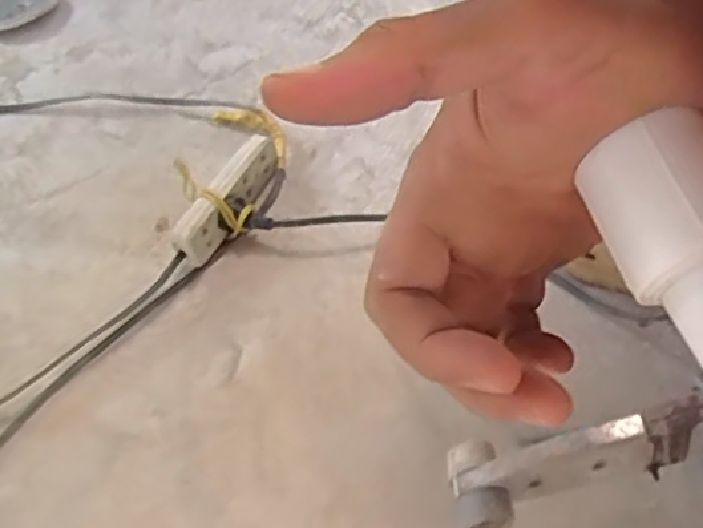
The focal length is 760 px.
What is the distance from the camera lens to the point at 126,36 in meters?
0.957

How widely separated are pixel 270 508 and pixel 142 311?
0.704 ft

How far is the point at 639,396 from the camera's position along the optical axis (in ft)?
1.922

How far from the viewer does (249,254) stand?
72.2 cm

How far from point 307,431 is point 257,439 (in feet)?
0.123

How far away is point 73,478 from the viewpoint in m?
0.618

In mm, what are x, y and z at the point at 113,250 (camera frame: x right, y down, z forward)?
(-212, -17, 747)

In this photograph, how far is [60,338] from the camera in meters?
0.684

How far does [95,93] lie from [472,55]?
792mm

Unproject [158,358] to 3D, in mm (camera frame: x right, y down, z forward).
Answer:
(-152, 73, 675)

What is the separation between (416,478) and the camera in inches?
22.17

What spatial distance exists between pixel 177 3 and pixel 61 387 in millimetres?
539

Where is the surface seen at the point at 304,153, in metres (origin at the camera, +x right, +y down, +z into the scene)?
(-0.043, -0.118, 0.799)

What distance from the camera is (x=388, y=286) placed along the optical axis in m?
0.218

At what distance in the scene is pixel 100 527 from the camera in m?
0.585

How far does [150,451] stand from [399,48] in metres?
0.498

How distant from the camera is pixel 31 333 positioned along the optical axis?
0.698 meters
